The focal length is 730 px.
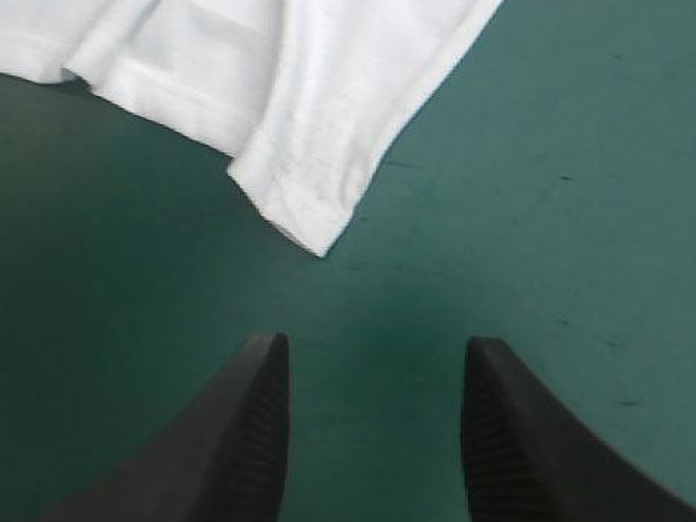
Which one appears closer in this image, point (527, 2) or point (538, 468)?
point (538, 468)

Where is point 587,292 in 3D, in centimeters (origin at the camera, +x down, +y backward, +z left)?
(1.2, -29.0, -9.5)

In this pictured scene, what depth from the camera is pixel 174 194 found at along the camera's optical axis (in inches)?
12.23

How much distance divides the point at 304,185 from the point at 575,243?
0.112 meters

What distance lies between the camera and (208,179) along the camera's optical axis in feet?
1.015

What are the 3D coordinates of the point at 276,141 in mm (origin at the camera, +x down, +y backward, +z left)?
(-49, -294, 29)

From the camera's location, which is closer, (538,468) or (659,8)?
(538,468)

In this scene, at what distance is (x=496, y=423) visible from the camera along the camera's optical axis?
9.9 centimetres

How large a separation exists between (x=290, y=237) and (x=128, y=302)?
0.073m

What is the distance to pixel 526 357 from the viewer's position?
0.292 m

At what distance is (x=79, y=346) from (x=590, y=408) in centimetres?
20.7

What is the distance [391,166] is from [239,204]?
6.6 cm

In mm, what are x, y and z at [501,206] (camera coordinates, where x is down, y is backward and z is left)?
(-22, -296, -62)

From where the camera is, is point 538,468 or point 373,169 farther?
point 373,169

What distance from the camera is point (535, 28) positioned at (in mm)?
298

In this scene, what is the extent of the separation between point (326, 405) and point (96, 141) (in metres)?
0.149

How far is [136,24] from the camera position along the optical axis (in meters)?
0.317

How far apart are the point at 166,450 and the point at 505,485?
41mm

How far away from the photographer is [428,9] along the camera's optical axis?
0.989 feet

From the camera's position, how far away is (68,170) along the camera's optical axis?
0.317 meters

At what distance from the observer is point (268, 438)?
0.349 feet
